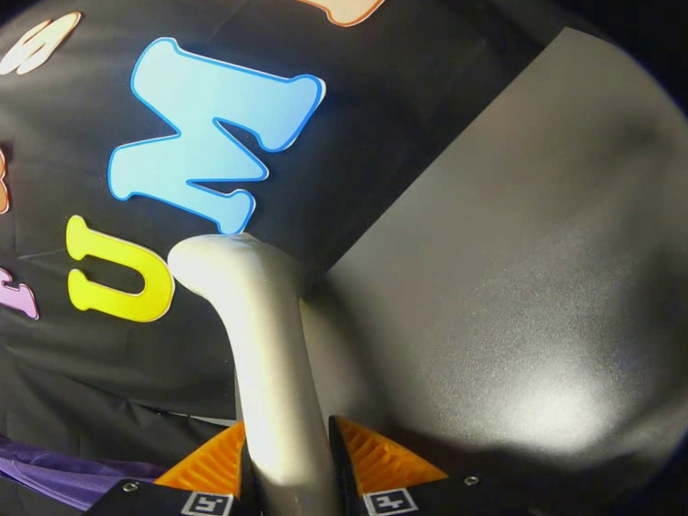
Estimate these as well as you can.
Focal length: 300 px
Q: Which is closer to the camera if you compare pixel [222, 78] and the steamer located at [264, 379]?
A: steamer located at [264, 379]
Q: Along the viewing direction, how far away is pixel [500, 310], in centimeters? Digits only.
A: 11.8
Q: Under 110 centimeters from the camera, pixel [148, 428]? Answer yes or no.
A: Yes.
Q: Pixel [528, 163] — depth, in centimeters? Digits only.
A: 12.3
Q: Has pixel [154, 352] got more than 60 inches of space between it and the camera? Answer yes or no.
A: No.
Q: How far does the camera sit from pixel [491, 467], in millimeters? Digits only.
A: 84
